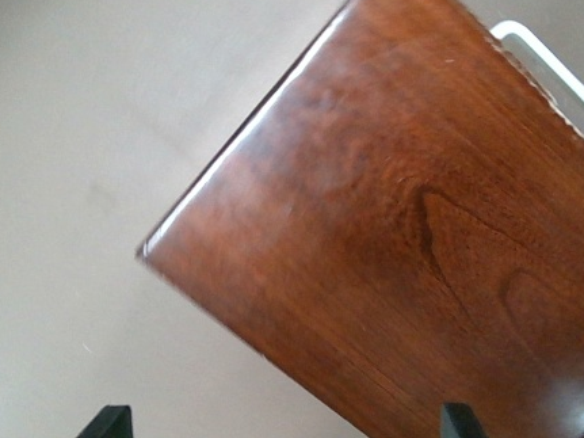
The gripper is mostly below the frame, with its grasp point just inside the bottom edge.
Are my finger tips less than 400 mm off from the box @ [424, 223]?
yes
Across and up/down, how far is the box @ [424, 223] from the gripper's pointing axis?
right by 80 mm / up by 48 mm
